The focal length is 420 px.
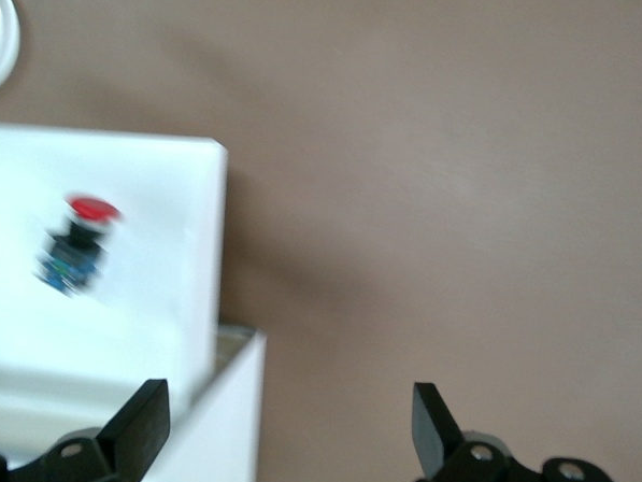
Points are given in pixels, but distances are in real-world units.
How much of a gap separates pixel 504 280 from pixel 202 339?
0.33 m

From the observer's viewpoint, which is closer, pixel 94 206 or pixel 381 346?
pixel 94 206

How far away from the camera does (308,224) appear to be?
491 millimetres

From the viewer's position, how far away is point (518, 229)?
1.516 feet

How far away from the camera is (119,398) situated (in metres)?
0.38

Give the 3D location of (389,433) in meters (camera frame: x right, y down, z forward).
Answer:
(0.083, 0.233, 0.502)

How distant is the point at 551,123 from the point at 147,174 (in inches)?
16.31

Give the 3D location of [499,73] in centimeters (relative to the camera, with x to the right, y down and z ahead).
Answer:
(19.4, -18.2, 44.9)

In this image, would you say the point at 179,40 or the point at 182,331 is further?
the point at 179,40

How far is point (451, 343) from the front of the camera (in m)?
0.48

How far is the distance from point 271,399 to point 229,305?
5.09 inches

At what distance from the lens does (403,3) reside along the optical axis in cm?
45.5

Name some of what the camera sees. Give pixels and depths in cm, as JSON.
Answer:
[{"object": "drawer", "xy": [158, 187], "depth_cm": 35.2}]

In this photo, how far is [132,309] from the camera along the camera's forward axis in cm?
36.8

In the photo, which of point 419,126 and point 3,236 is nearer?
point 3,236

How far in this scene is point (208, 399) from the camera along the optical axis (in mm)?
333

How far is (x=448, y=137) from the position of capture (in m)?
0.46

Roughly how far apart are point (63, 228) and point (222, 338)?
204 mm
